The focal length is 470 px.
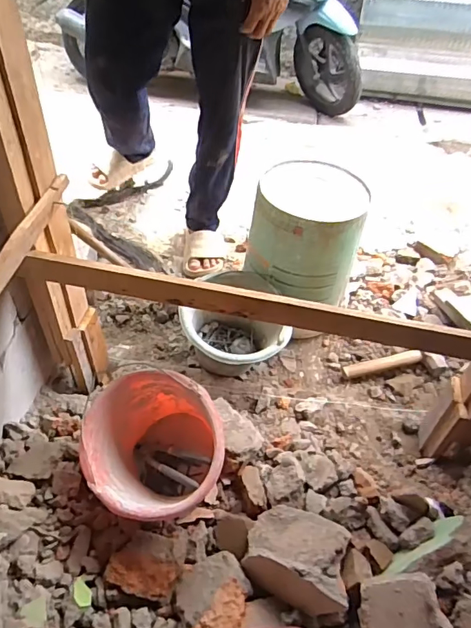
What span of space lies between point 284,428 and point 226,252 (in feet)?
2.234

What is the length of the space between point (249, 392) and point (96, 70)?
887 mm

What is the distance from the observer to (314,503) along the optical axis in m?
0.918

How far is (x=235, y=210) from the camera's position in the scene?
1.745 m

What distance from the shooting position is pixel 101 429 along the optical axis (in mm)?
857

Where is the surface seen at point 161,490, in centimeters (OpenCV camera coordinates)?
(-14.3, 34.2, 91.8)

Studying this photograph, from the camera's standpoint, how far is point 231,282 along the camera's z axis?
116.1 centimetres

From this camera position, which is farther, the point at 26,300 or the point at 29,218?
the point at 26,300

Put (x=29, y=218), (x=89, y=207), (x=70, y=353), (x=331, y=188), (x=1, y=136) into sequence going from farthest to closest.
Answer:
1. (x=89, y=207)
2. (x=331, y=188)
3. (x=70, y=353)
4. (x=29, y=218)
5. (x=1, y=136)

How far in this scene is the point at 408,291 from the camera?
4.704 ft

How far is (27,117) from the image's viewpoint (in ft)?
2.291

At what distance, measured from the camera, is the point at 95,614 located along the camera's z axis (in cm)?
74.7

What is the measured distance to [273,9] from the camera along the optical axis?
1005 millimetres

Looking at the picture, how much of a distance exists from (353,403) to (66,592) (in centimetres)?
71.0

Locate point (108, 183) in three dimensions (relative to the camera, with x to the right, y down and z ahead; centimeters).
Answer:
(-44.1, -45.0, 164.1)

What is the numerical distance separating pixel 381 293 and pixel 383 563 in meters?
0.810

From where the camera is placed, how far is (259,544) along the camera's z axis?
79.5 centimetres

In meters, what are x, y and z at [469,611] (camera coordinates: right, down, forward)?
(0.351, 0.445, 0.710)

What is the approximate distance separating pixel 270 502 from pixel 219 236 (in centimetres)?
89.5

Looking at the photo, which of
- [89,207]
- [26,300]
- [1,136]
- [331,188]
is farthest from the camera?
[89,207]

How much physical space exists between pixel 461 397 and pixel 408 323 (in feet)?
1.013

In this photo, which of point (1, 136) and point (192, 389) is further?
point (192, 389)

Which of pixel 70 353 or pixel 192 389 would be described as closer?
pixel 192 389
